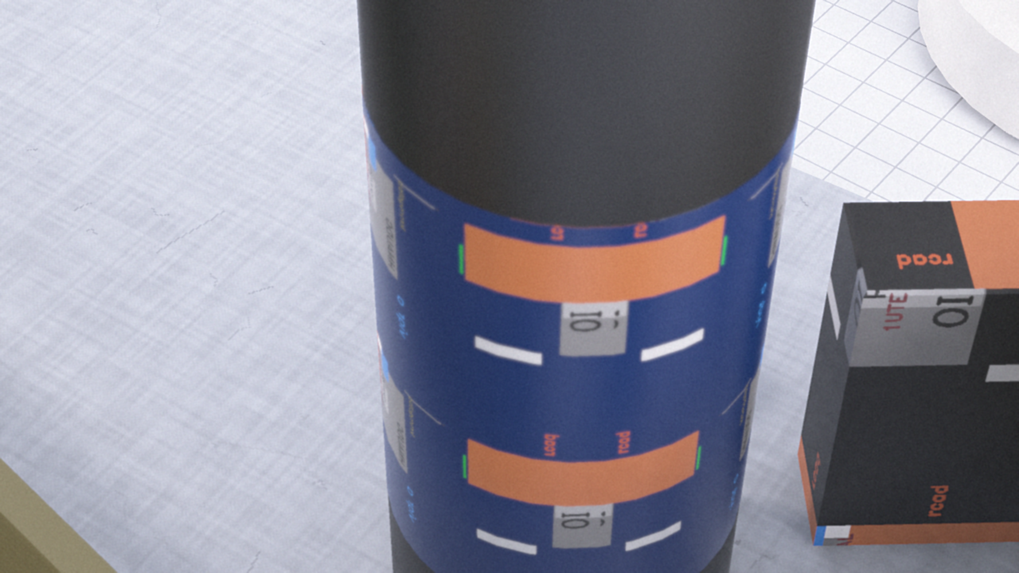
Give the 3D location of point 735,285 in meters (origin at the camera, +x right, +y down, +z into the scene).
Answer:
(0.039, 0.000, 0.333)

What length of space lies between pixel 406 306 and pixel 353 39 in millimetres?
248

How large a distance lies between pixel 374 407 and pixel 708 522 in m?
0.120

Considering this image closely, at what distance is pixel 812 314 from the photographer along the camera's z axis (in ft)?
1.642

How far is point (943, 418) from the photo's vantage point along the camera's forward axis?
1.364 ft

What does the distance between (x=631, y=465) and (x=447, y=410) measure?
0.035 meters

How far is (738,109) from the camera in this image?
0.300m

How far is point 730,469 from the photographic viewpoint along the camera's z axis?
37.9cm

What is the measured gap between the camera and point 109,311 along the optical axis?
499 millimetres

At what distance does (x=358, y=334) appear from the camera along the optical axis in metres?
0.494

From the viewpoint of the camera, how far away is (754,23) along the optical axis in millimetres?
289

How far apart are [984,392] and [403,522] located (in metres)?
0.126

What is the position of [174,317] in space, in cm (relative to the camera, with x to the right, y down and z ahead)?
(-8.7, 0.8, 49.8)

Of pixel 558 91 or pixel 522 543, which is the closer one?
pixel 558 91

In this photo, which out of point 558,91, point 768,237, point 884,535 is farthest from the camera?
point 884,535

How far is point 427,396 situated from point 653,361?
4.6cm

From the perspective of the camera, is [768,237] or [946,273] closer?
[768,237]

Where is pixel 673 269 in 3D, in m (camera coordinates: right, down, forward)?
(0.027, -0.003, 0.319)

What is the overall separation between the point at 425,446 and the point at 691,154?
0.094 meters

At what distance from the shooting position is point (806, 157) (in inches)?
21.41

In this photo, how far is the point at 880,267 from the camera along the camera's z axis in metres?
0.392

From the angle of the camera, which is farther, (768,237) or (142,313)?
(142,313)

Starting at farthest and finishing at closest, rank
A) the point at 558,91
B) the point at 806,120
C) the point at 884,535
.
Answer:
the point at 806,120, the point at 884,535, the point at 558,91
